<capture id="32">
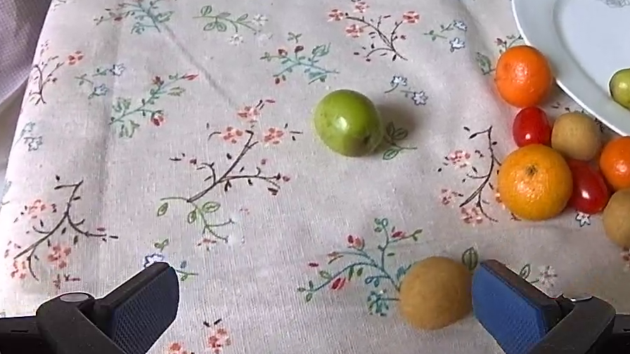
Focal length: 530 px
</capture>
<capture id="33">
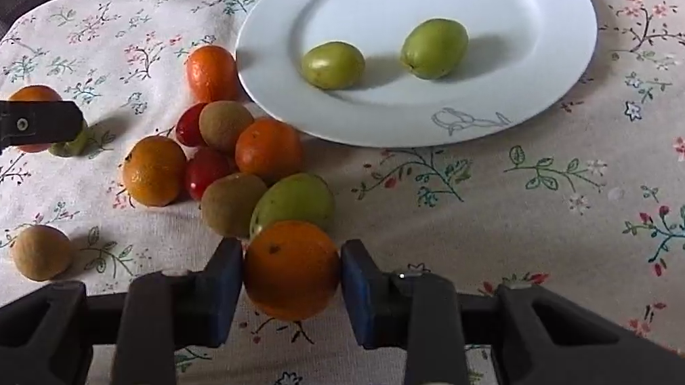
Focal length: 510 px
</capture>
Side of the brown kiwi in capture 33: left.
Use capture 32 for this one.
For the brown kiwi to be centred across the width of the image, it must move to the left.
